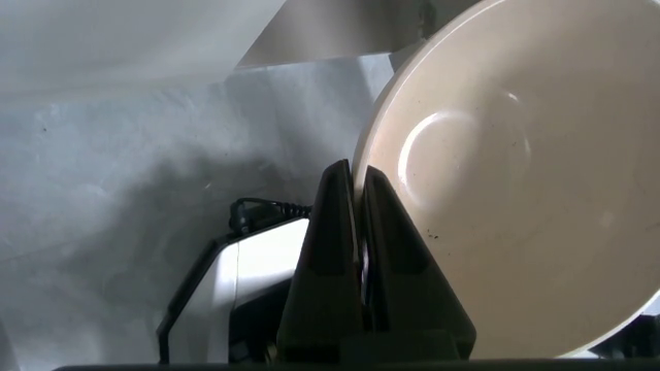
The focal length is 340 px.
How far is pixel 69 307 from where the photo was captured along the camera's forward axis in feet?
1.990

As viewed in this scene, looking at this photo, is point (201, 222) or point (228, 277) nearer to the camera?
point (228, 277)

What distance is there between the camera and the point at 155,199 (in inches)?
26.01

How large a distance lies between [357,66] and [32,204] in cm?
73.9

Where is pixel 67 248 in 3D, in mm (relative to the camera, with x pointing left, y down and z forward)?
(474, 110, 599)

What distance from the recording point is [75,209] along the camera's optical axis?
601mm

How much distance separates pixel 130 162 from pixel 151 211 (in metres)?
0.102

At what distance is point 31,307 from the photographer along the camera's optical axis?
0.582 meters

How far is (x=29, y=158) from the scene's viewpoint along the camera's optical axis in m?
0.565

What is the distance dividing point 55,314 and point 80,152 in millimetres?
299

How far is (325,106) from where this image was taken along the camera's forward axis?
0.826m

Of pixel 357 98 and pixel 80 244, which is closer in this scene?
pixel 80 244

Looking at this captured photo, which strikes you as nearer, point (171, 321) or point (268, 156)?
point (171, 321)

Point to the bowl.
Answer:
[516, 176]

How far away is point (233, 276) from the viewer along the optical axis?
0.503 m

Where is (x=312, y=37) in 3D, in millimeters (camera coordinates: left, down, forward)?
(32, -292, 648)

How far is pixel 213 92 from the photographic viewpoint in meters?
0.700

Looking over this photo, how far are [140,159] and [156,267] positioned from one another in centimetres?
21.7
